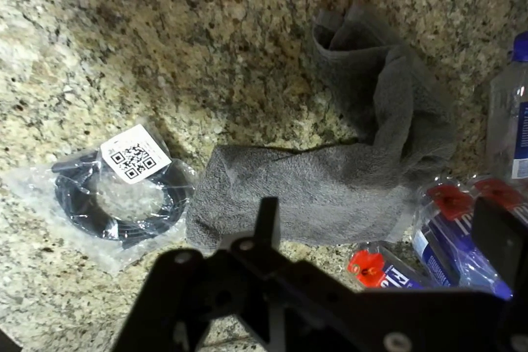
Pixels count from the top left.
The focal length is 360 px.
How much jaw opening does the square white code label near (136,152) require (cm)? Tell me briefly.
roughly 5.1 cm
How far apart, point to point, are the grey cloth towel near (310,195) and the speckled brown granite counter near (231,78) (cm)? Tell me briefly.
roughly 14.9 cm
